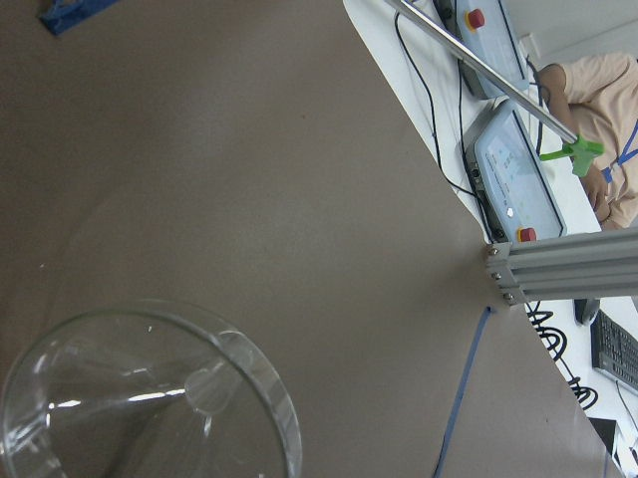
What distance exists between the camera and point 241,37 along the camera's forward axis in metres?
0.340

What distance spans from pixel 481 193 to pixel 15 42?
586mm

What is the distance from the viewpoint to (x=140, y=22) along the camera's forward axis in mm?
286

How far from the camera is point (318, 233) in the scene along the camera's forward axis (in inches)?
13.99

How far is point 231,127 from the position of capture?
1.050ft

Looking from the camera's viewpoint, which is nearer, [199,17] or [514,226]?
[199,17]

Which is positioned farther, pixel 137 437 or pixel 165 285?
pixel 165 285

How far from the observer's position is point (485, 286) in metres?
0.502

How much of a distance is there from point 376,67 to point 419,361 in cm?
27.4

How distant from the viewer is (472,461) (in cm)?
43.7

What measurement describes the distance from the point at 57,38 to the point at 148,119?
0.061 meters

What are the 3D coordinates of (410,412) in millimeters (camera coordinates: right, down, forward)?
(76, 144, 391)

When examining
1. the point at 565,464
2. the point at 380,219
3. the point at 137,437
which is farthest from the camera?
the point at 565,464

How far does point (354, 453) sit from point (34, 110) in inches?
11.94

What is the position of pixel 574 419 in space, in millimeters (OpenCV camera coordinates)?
(325, 227, 589)

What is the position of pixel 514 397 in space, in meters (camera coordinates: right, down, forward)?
(0.212, 0.170, 0.503)

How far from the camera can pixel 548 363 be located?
564 mm

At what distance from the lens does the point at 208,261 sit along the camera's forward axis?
0.951ft

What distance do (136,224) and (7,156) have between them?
0.069m

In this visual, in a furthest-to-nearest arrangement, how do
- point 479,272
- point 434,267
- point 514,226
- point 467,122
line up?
point 467,122 → point 514,226 → point 479,272 → point 434,267

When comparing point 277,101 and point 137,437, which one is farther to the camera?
point 277,101

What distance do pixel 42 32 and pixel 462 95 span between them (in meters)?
0.655

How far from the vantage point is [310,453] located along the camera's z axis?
1.042 feet
